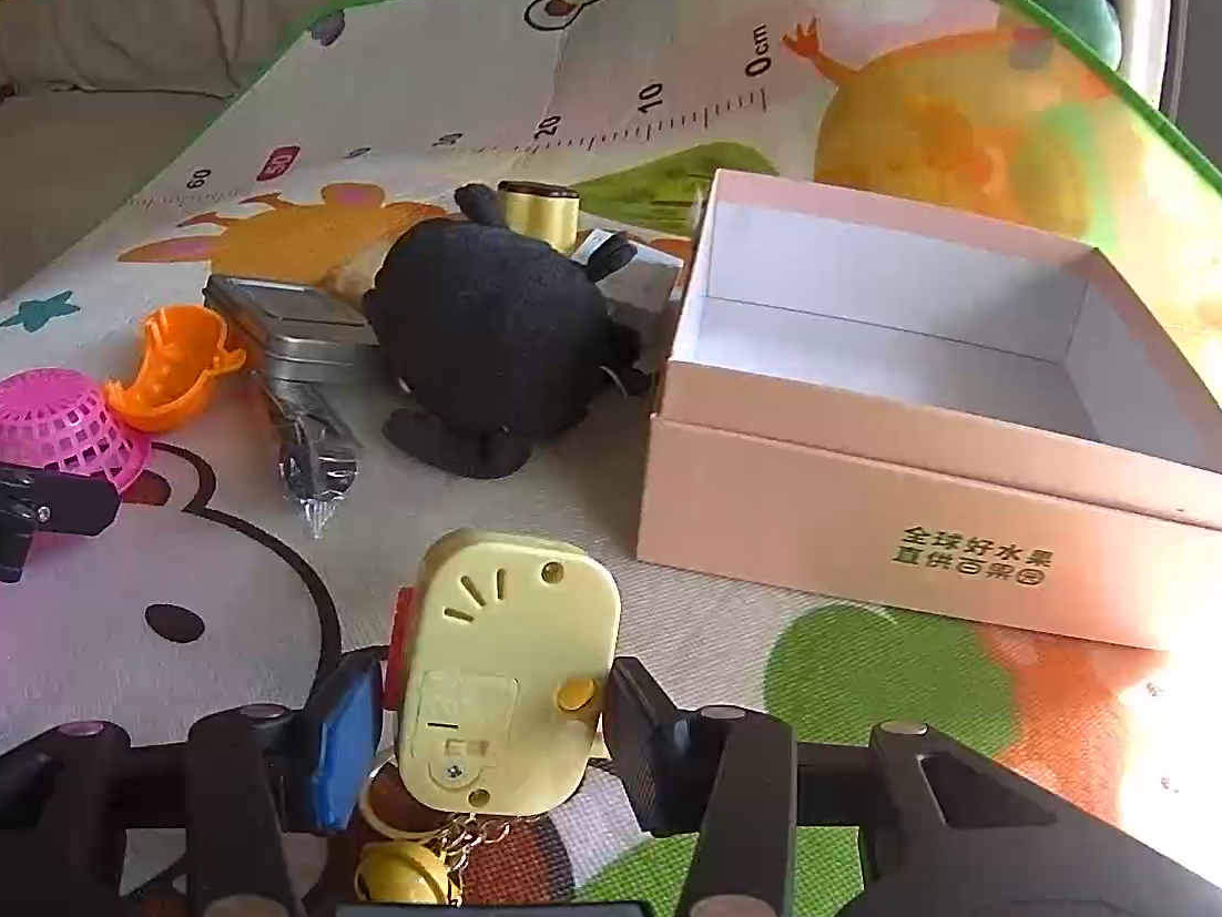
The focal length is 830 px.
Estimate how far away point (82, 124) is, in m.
1.219
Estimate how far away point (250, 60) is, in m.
1.369
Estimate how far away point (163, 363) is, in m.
0.308
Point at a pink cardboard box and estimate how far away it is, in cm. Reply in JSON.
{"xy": [967, 477], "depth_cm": 19.8}
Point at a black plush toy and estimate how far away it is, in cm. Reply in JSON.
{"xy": [499, 332], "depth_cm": 26.3}
